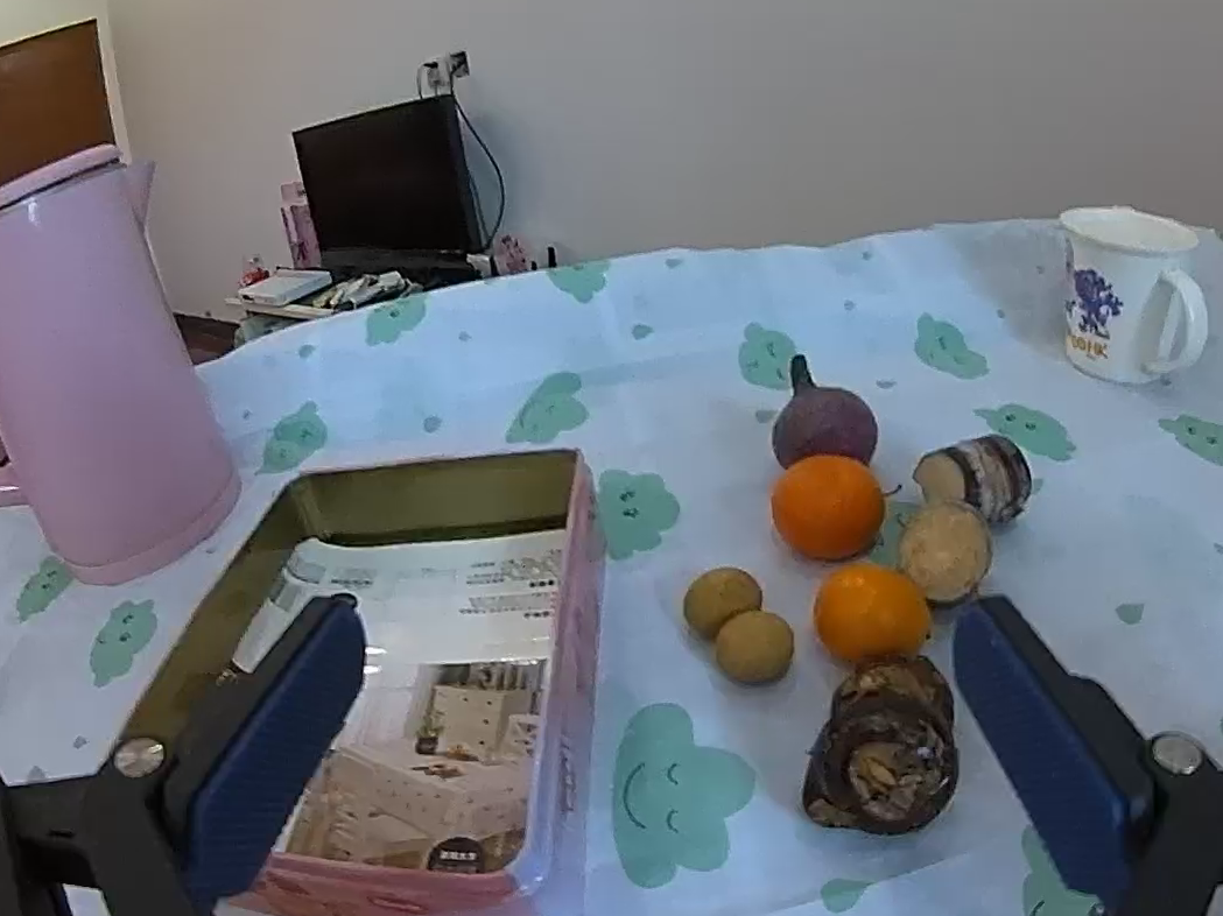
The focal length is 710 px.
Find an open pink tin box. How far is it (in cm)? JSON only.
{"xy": [433, 688], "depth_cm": 24.3}
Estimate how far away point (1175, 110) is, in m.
0.955
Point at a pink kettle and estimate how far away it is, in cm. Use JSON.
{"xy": [65, 373], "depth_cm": 27.5}
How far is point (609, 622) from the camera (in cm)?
27.2
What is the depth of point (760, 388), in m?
0.433
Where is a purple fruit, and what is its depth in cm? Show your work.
Position in the image: (823, 422)
Endpoints: (781, 408), (878, 433)
Size in pixels = sqrt((878 - 781)^2 + (433 - 408)^2) = 100 px
Real size ≈ 4.7 cm
Depth = focal length * real size / size in pixels = 710 * 4.7 / 100 = 33.4 cm
